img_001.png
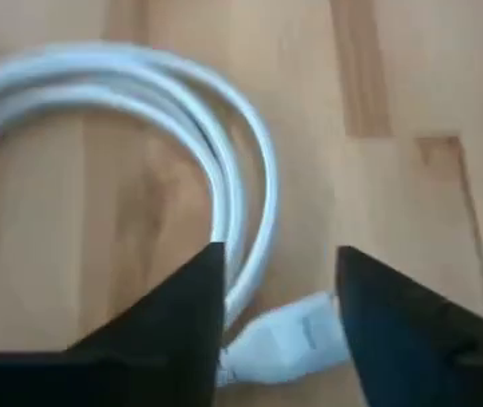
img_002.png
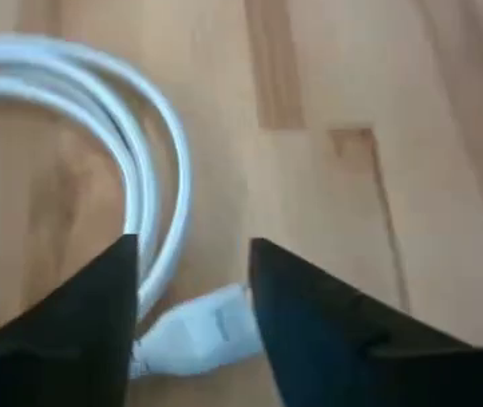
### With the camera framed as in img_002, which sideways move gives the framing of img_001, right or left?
Left

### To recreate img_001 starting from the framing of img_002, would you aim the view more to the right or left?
Left

